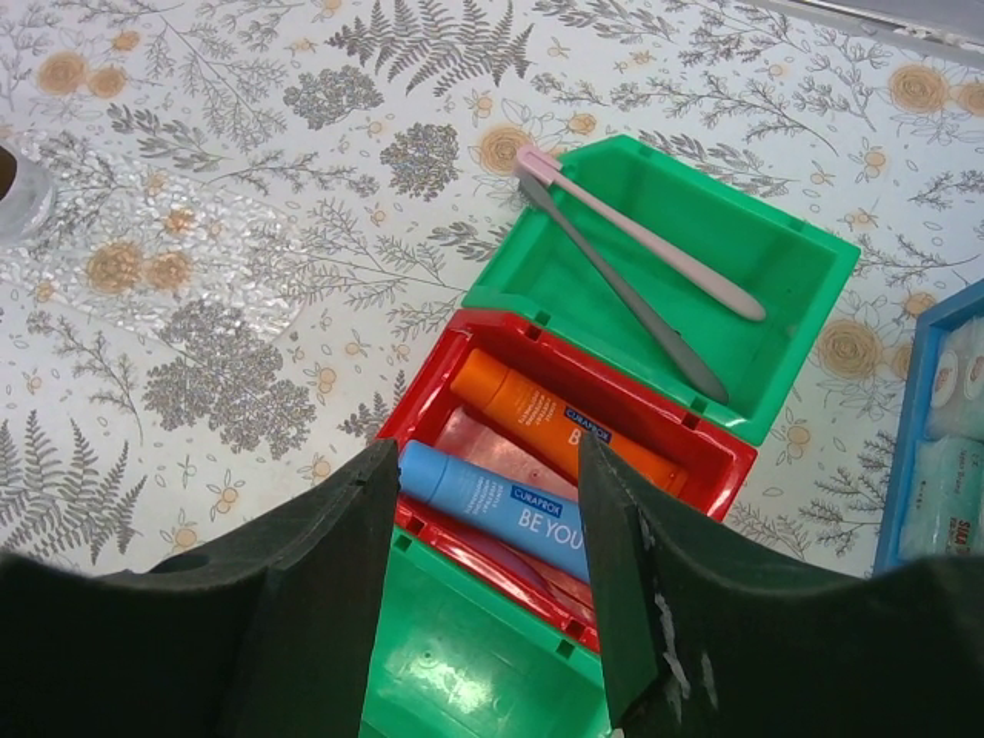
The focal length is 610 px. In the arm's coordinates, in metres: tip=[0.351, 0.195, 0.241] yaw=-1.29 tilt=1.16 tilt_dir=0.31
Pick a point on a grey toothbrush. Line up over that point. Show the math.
Grey toothbrush: pixel (684, 357)
Going straight down, the gripper lands at: (515, 506)
Gap right in the image ~ 0.100 m
Gap up in the image ~ 0.088 m
Image right, in the arm's axes = (cos(yaw), sin(yaw)) = (cos(-1.29), sin(-1.29)) = (0.277, -0.961)
Image up, in the arm's axes = (-sin(yaw), cos(yaw)) = (0.961, 0.277)
Move = gap right * image right + gap up * image up = 0.100 * (0.277, -0.961) + 0.088 * (0.961, 0.277) = (0.112, -0.072) m
Goal = tip + move = (0.351, 0.195) + (0.112, -0.072) = (0.463, 0.123) m
Distance to move = sqrt(0.112**2 + (-0.072)**2) = 0.133 m
Already lined up (within 0.02 m)? 0.133 >= 0.02, so no
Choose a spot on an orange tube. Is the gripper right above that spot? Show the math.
Orange tube: pixel (494, 388)
Going straight down, the gripper lands at: (515, 506)
Gap right in the image ~ -0.010 m
Gap up in the image ~ 0.061 m
Image right, in the arm's axes = (cos(yaw), sin(yaw)) = (cos(-1.29), sin(-1.29)) = (0.277, -0.961)
Image up, in the arm's axes = (-sin(yaw), cos(yaw)) = (0.961, 0.277)
Move = gap right * image right + gap up * image up = -0.010 * (0.277, -0.961) + 0.061 * (0.961, 0.277) = (0.056, 0.027) m
Goal = tip + move = (0.351, 0.195) + (0.056, 0.027) = (0.407, 0.222) m
Distance to move = sqrt(0.056**2 + 0.027**2) = 0.062 m
Lined up (within 0.02 m)? 0.062 >= 0.02, so no
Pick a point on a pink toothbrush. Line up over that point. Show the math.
Pink toothbrush: pixel (541, 165)
Going straight down, the gripper lands at: (515, 506)
Gap right in the image ~ 0.018 m
Gap up in the image ~ 0.197 m
Image right, in the arm's axes = (cos(yaw), sin(yaw)) = (cos(-1.29), sin(-1.29)) = (0.277, -0.961)
Image up, in the arm's axes = (-sin(yaw), cos(yaw)) = (0.961, 0.277)
Move = gap right * image right + gap up * image up = 0.018 * (0.277, -0.961) + 0.197 * (0.961, 0.277) = (0.194, 0.037) m
Goal = tip + move = (0.351, 0.195) + (0.194, 0.037) = (0.545, 0.232) m
Distance to move = sqrt(0.194**2 + 0.037**2) = 0.197 m
Already lined up (within 0.02 m)? 0.197 >= 0.02, so no
